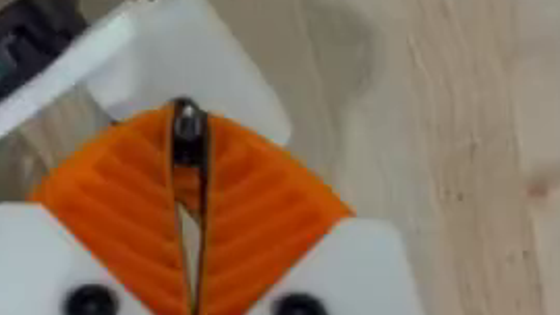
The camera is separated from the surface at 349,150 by 41.3cm.
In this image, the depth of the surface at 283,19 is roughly 38.8cm.
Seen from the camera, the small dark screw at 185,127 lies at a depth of 17.0cm.
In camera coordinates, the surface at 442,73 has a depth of 40.3cm.
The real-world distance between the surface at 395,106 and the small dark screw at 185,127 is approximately 25.2cm.
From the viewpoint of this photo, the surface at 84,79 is 20.1cm away.
